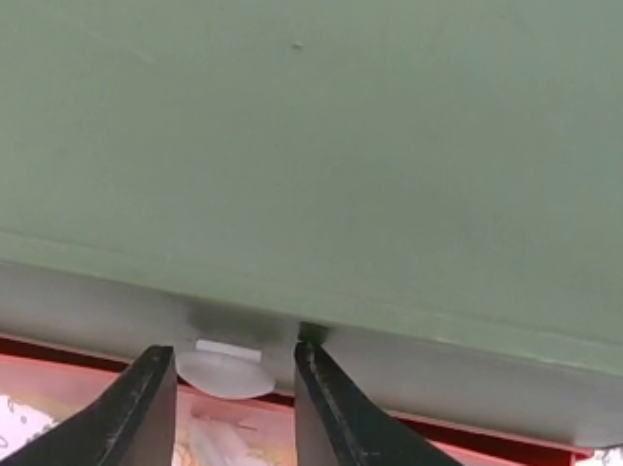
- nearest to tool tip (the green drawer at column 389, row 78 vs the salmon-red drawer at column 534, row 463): The green drawer
